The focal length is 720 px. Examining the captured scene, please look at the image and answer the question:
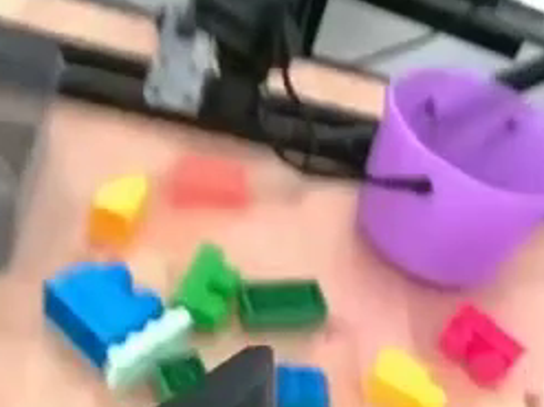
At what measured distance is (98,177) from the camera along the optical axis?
0.618 meters

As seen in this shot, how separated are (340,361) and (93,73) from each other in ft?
1.209

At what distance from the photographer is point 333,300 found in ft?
1.903

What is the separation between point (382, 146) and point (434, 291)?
14.0 cm

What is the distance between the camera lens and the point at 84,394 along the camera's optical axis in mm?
465

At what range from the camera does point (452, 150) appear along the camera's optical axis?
68.3 cm

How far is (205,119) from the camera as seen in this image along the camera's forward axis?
0.696 m

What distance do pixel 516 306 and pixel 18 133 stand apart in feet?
1.522

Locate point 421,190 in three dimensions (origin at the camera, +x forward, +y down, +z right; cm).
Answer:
(54.5, -1.0, 11.7)

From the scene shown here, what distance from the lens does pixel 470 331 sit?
55.4 cm

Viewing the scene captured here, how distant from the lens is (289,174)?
688 mm

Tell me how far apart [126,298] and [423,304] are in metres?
0.255

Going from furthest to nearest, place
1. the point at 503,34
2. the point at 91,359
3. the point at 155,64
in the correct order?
the point at 503,34, the point at 155,64, the point at 91,359

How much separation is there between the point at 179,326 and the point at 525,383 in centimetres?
28.9

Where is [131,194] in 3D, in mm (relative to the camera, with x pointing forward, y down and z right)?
(566, -6, -107)

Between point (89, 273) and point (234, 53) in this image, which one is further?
point (234, 53)

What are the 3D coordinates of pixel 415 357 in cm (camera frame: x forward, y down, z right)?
(55.6, 12.3, 11.5)

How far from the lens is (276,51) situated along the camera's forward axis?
25.74 inches

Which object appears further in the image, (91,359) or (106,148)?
(106,148)

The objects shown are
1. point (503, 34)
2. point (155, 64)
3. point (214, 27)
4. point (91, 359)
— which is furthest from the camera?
point (503, 34)

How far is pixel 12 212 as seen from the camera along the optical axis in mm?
487

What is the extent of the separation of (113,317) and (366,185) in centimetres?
25.4
